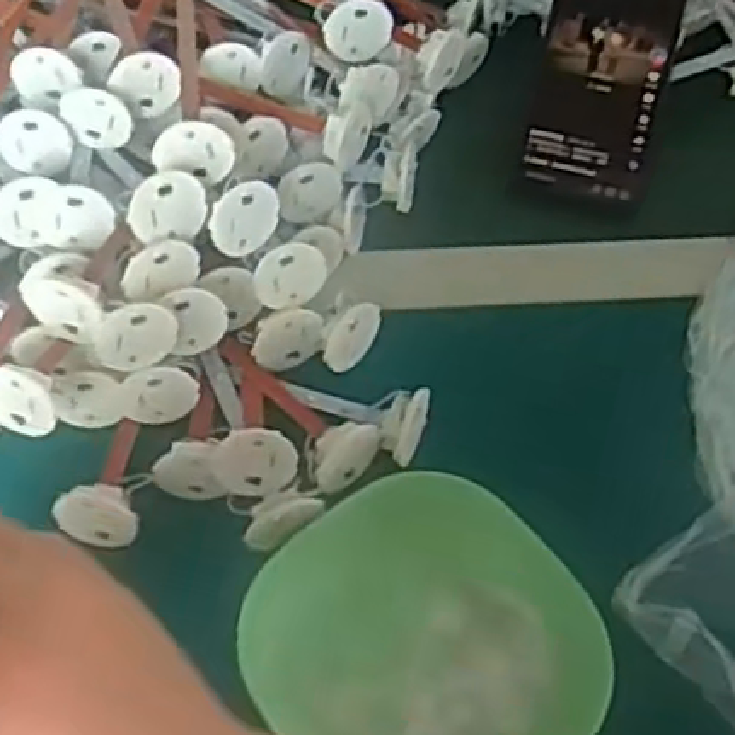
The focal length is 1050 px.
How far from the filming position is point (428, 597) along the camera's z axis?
48.6cm

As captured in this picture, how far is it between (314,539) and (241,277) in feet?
0.472

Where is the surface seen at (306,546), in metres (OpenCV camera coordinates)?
(-0.028, 0.079, 0.470)

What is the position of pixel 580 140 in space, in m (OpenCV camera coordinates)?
(0.128, -0.137, 0.636)

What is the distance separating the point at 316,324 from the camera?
0.542 meters

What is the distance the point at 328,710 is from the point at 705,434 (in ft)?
0.749

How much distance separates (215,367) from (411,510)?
127 mm

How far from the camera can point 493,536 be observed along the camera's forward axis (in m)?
0.491

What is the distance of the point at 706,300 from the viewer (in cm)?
57.6

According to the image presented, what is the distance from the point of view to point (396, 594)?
0.483 metres

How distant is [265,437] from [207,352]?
7.6cm

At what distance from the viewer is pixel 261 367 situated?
541 mm

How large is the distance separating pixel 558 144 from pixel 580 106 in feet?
0.107

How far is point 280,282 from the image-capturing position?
1.741 ft

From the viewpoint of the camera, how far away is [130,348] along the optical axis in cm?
48.8

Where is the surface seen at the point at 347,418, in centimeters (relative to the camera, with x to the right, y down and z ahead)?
(-1.1, 2.5, 52.6)

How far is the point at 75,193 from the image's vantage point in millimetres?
511

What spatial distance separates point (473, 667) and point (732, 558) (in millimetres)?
134
